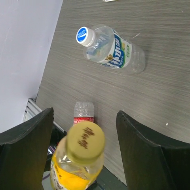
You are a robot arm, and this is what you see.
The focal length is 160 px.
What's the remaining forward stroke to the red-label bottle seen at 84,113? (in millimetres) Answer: 172 mm
